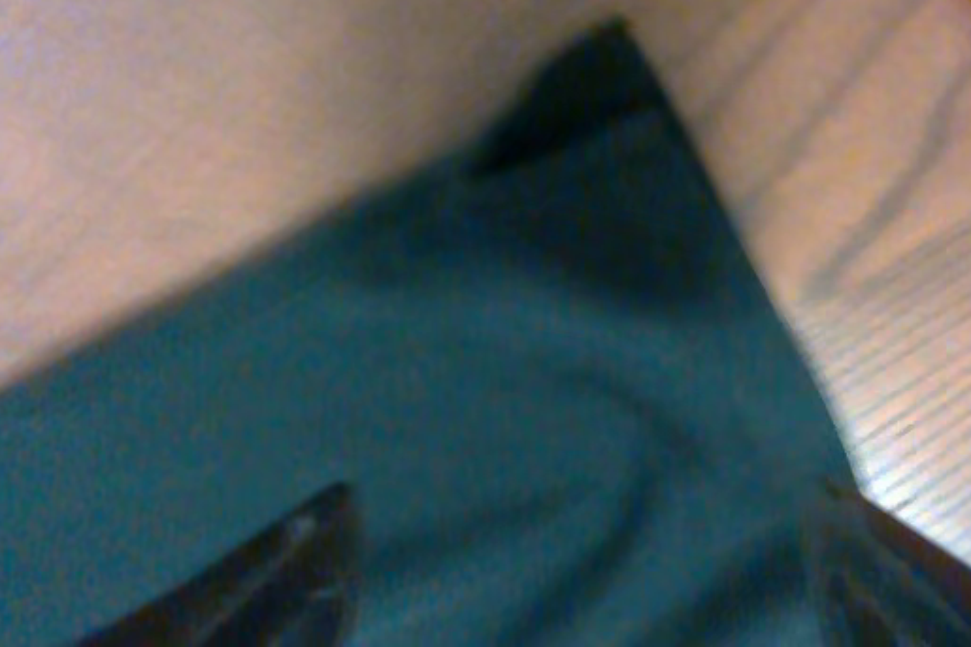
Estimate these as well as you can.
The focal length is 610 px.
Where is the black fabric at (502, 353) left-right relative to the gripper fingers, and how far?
Close to 0.7 inches to the left.
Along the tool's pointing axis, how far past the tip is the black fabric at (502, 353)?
Around 2.2 inches to go.
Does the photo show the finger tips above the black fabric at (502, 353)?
No.
